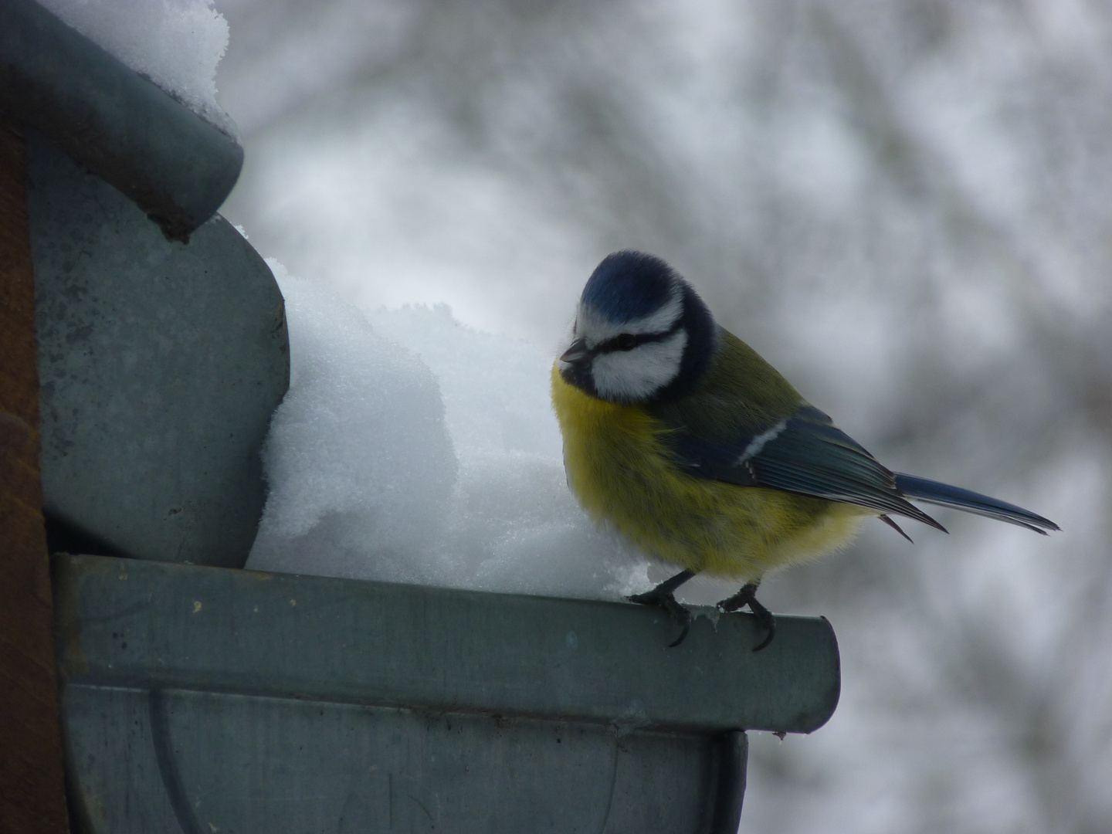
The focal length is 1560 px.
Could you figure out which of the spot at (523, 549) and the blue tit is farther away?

The blue tit is further away.

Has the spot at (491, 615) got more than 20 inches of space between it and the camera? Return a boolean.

false

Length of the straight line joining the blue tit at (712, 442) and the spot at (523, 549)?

Just about 2.7 inches.

